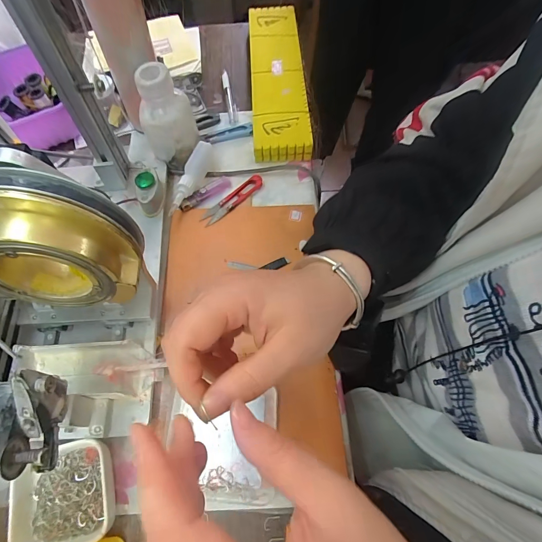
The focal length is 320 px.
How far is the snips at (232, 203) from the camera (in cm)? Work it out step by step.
Endpoints: (206, 224), (262, 179)
True size ≈ 9.5 cm
Apparent size = √((262 − 206)² + (224 − 179)²) = 72 px
Depth = focal length × true size ÷ apparent size = 320 × 9.5 ÷ 72 = 42.2 cm
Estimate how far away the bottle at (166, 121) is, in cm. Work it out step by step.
Endpoints: (146, 62), (182, 169)
True size ≈ 14.2 cm
Apparent size = √((182 − 146)² + (169 − 62)²) = 113 px
Depth = focal length × true size ÷ apparent size = 320 × 14.2 ÷ 113 = 40.2 cm
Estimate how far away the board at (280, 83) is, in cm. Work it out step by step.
Endpoints: (275, 6), (284, 162)
True size ≈ 24.7 cm
Apparent size = √((284 − 275)² + (162 − 6)²) = 156 px
Depth = focal length × true size ÷ apparent size = 320 × 24.7 ÷ 156 = 50.7 cm
